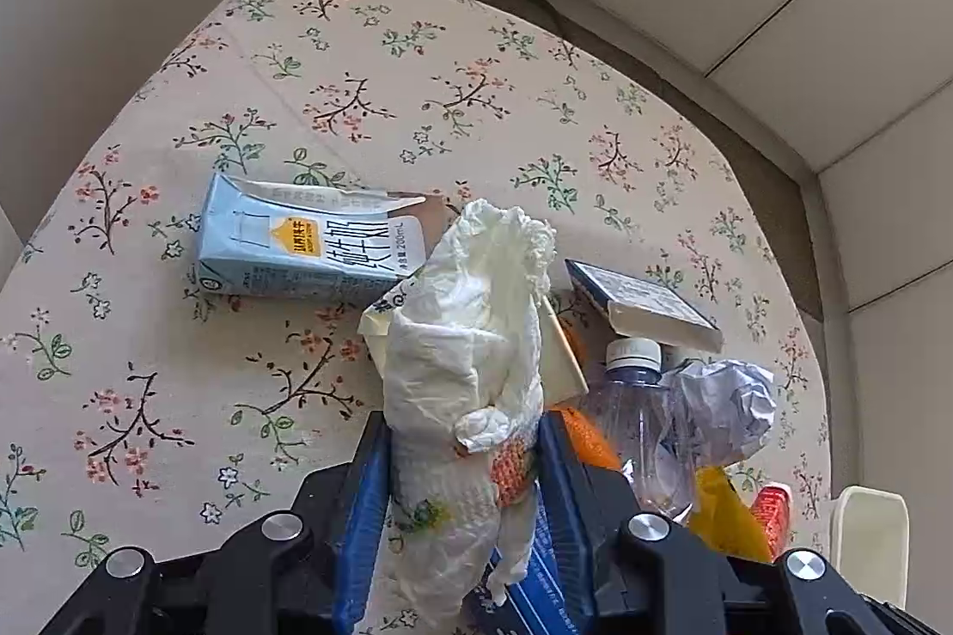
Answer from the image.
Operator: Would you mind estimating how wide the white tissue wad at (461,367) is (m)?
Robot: Approximately 0.033 metres.
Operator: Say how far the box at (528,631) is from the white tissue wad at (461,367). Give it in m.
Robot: Approximately 0.136 metres.
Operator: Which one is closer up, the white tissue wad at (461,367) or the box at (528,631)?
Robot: The white tissue wad.
